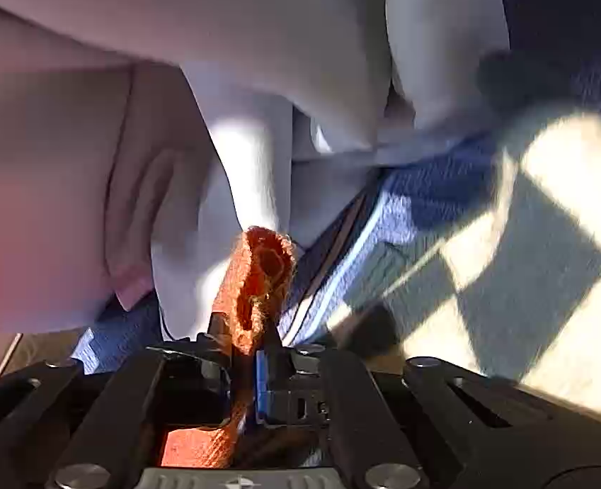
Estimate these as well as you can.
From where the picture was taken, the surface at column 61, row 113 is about 275 mm away.
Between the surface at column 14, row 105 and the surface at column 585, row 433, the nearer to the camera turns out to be the surface at column 585, row 433.
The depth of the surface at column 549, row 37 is 266 mm.
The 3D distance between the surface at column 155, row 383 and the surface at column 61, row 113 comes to 243 mm.
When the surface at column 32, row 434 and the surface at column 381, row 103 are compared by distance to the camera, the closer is the surface at column 32, row 434.
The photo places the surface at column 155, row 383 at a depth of 84 mm.
